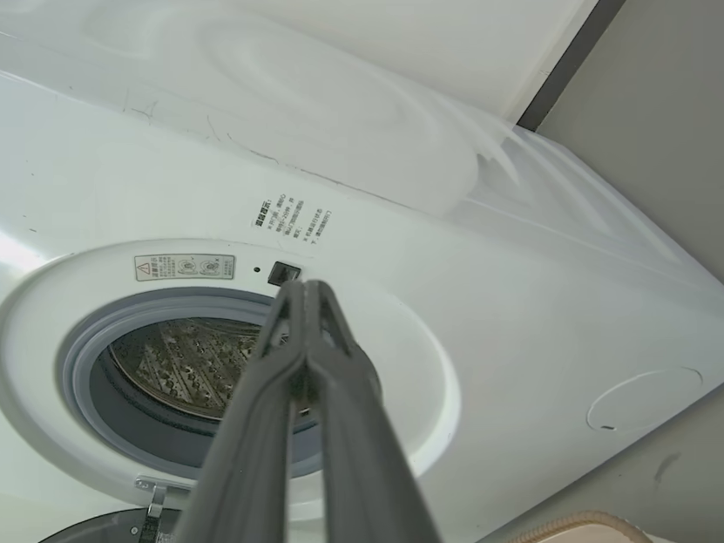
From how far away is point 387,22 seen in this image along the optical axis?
0.748 m

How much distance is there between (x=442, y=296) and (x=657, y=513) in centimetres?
39.4

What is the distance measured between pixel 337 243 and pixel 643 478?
48.4 cm

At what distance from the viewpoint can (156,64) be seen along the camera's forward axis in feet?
0.992

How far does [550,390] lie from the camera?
44.2 cm

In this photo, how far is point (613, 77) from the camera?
29.88 inches

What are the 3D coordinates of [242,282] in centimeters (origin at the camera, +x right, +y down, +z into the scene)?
(-9.9, 0.9, 34.5)

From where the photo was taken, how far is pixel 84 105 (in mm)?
228

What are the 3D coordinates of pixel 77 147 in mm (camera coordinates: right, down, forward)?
(-174, -77, 242)

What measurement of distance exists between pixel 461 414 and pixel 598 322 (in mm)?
154

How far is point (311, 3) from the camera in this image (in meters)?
0.711

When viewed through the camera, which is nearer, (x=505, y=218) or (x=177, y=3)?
(x=505, y=218)

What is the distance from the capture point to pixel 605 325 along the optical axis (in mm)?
391

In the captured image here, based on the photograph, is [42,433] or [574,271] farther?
[42,433]

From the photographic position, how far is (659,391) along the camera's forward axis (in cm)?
46.4

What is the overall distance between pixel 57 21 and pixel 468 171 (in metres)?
0.368

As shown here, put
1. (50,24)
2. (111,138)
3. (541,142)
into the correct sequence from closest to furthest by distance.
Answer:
(111,138) → (50,24) → (541,142)

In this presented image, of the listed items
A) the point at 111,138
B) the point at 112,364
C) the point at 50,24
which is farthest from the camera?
the point at 112,364

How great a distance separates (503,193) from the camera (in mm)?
422

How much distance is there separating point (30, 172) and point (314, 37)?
61.7cm

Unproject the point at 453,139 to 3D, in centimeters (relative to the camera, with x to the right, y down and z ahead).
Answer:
(10.2, -15.3, 51.4)

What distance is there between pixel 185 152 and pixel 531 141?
0.638m

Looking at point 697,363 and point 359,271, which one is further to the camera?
point 697,363
